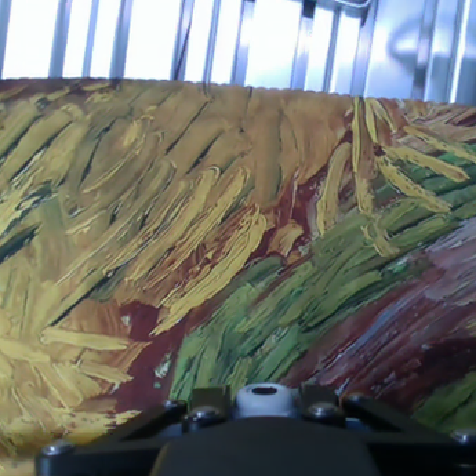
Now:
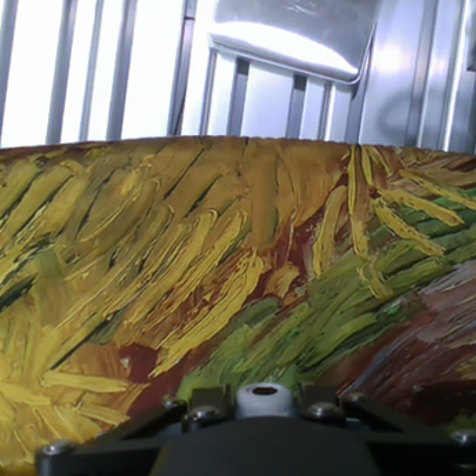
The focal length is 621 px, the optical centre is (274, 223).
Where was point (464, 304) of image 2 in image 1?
[471, 258]
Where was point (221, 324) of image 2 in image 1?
[223, 283]
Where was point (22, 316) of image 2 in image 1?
[23, 269]
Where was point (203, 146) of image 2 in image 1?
[206, 99]
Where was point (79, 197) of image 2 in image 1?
[78, 145]
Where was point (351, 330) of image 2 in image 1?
[356, 285]
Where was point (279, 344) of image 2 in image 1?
[283, 300]
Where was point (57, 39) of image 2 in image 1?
out of view
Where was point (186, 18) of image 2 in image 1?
out of view
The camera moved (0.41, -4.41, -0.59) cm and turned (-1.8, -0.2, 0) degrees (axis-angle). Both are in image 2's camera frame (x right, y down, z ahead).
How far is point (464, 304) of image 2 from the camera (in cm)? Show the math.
Same point in image 1: (471, 258)
Lens distortion: small
Without the rotation = (471, 258) rotated by (1.8, 0.2, 0) degrees = (473, 238)
Disparity in y = 238 - 304 = -66 px
Pixels from centre = 238 - 223 = 15 px
Depth = (focal length * move down - pixels from centre * move ahead) / disparity = (621 * (-4.41) - 15 * (-0.59)) / (-66) = (-2738.61 - (-8.85)) / (-66) = -2729.76 / (-66) = 41.4 cm
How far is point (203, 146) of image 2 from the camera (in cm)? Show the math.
Same point in image 1: (206, 99)
Lens distortion: small
Without the rotation = (206, 99) rotated by (1.8, 0.2, 0) degrees = (208, 79)
Disparity in y = 79 - 146 = -67 px
Pixels from centre = 79 - 223 = -144 px
Depth = (focal length * move down - pixels from centre * move ahead) / disparity = (621 * (-4.41) - (-144) * (-0.59)) / (-67) = (-2738.61 - 84.96) / (-67) = -2823.57 / (-67) = 42.1 cm
